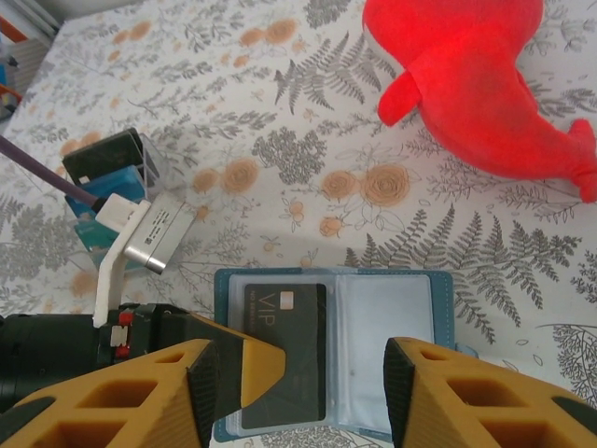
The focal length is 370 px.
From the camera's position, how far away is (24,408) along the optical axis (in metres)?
0.06

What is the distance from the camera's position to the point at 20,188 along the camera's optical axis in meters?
0.51

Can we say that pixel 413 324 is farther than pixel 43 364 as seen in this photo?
Yes

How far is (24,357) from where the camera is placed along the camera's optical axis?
169 mm

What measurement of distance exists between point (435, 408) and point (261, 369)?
0.15 meters

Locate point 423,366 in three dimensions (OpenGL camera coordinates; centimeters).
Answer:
(2.5, -2.9, -7.4)

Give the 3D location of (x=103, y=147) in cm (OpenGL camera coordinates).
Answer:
(-19.2, 7.4, -35.7)

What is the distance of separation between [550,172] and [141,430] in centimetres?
26.7

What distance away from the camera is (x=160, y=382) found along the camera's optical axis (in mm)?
69

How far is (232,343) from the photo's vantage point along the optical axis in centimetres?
19.1

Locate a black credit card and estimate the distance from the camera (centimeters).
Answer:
(306, 359), 23.0 centimeters

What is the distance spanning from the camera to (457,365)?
0.07 metres

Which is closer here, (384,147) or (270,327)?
(270,327)

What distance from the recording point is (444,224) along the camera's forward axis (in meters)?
0.28

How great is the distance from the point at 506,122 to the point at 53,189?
52.3 cm

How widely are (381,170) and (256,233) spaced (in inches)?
4.88

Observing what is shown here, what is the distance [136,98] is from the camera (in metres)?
0.49

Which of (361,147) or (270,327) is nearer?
(270,327)
